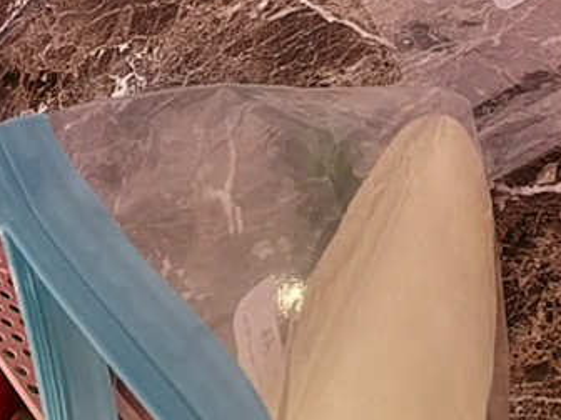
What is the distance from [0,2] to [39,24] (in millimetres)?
84

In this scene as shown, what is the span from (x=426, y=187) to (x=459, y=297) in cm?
4.6

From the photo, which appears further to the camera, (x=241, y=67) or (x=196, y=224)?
(x=241, y=67)

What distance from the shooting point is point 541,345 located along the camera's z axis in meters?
0.24

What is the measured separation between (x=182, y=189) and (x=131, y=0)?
0.17 m

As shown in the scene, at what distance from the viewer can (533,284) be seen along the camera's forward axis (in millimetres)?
246

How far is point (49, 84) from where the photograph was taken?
42.3 centimetres

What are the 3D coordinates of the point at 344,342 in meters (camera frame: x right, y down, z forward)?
(0.023, 0.048, 0.201)

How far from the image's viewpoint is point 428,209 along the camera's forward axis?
219mm

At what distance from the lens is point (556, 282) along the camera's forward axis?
24.2 cm

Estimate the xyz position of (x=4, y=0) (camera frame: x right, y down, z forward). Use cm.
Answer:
(-26.4, -20.1, 48.0)

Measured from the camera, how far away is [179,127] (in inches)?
13.43

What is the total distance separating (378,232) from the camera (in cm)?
21.6

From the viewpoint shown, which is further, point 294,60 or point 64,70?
point 64,70

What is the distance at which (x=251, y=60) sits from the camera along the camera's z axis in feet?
1.10

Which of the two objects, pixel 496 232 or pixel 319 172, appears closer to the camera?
pixel 496 232

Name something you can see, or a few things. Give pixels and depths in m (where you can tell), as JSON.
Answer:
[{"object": "pale cabbage", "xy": [398, 357], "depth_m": 0.204}, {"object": "zip-top bag", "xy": [247, 190], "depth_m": 0.311}, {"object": "zipper", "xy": [107, 290]}]

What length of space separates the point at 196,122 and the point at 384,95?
115 millimetres
